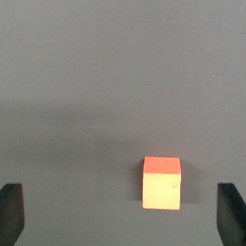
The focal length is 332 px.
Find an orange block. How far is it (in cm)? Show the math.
Location: (160, 184)
Endpoints: (161, 157), (161, 209)
Span in the image = 209 - 157 = 52 px
Actual span ≈ 8.3 cm
Depth = focal length · actual span / span in the image = 332 · 8.3 / 52 = 53.0 cm
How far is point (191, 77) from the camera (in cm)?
54.5
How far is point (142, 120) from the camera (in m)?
0.565
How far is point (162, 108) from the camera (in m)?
0.558
